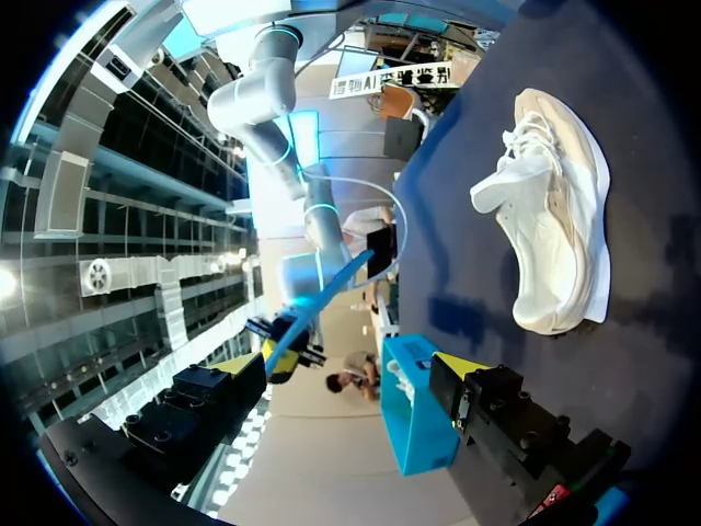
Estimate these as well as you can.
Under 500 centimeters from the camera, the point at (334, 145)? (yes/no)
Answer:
Yes.
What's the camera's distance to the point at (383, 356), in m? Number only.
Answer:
0.768
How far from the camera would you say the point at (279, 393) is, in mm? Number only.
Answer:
2303
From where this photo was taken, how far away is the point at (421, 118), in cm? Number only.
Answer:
129.8
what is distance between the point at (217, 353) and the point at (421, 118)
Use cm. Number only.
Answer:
666.4
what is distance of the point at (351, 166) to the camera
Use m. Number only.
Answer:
2.110
